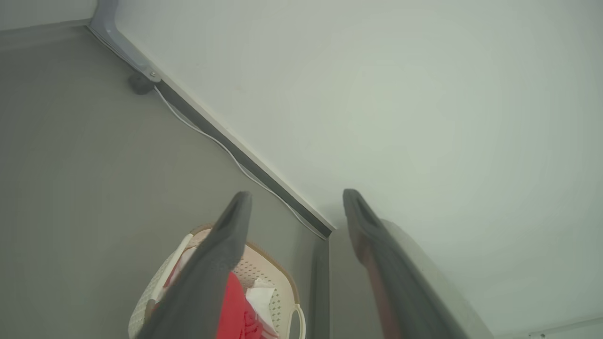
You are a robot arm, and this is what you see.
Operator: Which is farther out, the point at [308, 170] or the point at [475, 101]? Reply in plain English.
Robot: My answer is the point at [308, 170].
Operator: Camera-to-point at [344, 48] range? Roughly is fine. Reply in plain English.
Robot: About 596 mm from the camera.
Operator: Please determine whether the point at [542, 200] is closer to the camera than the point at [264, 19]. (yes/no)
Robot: No.
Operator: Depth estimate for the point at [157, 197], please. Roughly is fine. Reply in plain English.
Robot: Its depth is about 545 mm.
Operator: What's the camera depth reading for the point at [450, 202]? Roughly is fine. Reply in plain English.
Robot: Approximately 861 mm.
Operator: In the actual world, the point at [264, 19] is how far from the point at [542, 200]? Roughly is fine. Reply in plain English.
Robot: approx 1101 mm
